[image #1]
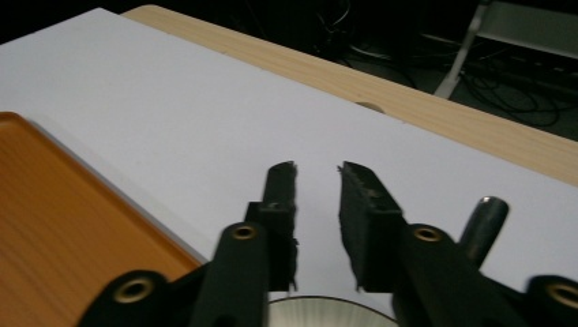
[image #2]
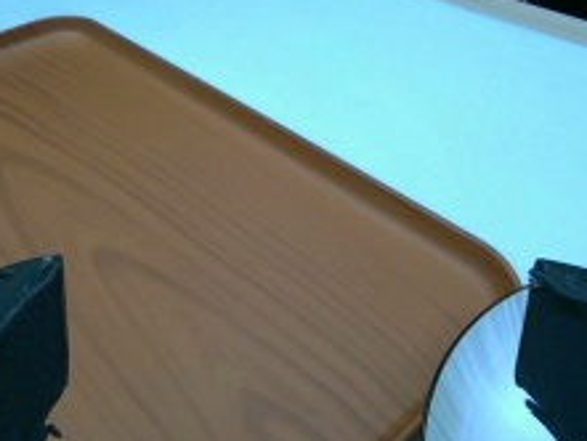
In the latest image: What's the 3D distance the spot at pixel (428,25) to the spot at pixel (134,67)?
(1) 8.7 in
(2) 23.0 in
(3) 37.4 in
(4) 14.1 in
1
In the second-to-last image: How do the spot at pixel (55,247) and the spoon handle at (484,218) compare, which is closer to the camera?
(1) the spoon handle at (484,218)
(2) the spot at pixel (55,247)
1
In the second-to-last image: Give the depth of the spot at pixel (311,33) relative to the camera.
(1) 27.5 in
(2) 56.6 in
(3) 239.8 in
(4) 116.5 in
2
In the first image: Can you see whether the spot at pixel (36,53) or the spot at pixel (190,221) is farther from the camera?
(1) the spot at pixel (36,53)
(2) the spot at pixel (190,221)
1
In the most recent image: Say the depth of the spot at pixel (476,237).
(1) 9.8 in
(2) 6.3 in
1
